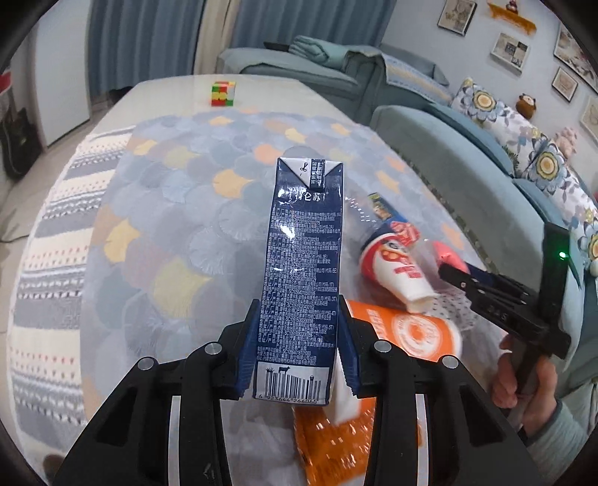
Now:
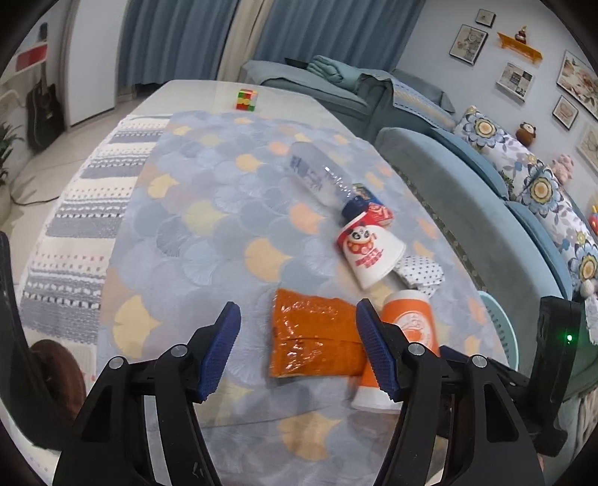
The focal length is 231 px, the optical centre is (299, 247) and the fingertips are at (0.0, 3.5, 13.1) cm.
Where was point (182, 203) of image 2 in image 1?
[147, 270]
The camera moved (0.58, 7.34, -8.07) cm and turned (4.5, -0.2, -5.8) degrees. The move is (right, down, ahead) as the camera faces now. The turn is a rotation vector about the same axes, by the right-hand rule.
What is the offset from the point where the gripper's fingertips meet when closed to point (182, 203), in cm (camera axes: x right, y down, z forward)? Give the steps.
In image 1: (147, 270)
Lens distortion: too large to triangulate
Estimated depth ≈ 25.7 cm
Right of the camera ≈ -14.6 cm
Down from the camera ≈ -5.5 cm
Offset = (right, down, depth) - fingertips = (-14.6, -5.5, 25.7) - (0.0, 3.5, 13.1) = (-14.6, -9.0, 12.6) cm
Would the fingertips close on that exact spot? no
